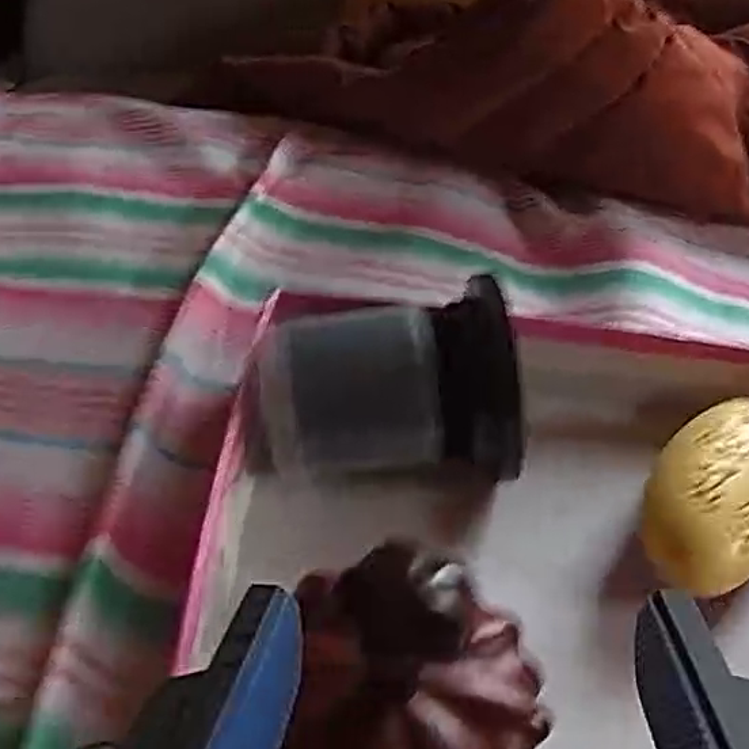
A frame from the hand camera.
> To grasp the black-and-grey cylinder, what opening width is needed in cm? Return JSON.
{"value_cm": 4.6}
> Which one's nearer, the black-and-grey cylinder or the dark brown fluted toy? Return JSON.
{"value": "dark brown fluted toy"}
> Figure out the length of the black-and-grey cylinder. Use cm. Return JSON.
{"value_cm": 7.2}
